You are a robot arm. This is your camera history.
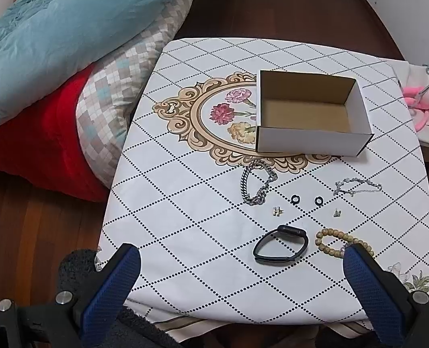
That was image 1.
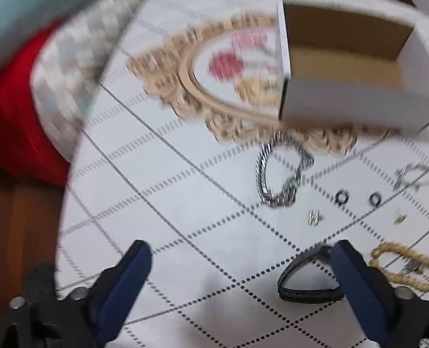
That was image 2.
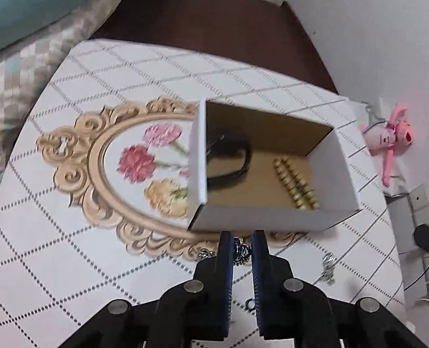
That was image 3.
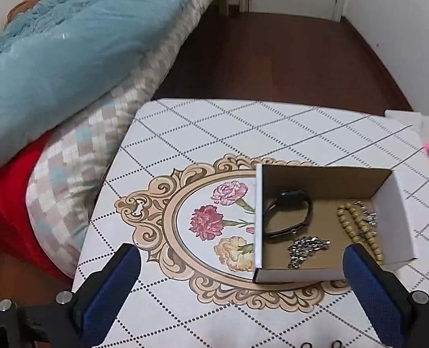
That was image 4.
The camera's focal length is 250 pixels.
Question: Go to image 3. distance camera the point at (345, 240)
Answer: 29 centimetres

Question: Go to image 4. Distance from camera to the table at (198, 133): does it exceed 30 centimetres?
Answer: yes

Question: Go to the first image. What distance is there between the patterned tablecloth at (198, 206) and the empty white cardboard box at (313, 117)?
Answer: 25 centimetres

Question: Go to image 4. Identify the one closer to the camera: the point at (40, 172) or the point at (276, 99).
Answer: the point at (40, 172)

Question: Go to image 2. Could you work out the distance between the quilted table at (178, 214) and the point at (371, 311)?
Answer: 19 centimetres

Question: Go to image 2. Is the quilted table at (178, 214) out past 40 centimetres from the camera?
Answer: no

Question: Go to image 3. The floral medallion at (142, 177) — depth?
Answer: 27 centimetres

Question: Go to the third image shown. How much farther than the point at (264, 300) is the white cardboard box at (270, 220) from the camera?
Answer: 16 centimetres

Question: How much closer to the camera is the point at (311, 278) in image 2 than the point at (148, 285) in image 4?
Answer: 8 centimetres

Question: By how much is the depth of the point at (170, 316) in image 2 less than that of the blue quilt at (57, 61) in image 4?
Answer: 14 centimetres

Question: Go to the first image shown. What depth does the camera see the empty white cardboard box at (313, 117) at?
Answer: 41 centimetres

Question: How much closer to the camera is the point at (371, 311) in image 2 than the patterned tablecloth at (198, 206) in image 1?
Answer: 30 centimetres

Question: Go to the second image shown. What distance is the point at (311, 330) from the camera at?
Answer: 18 centimetres

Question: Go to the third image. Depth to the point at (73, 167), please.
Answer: 25 centimetres

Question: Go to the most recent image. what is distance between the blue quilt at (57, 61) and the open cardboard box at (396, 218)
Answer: 57 centimetres

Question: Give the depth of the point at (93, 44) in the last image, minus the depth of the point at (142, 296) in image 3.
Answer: 18 centimetres

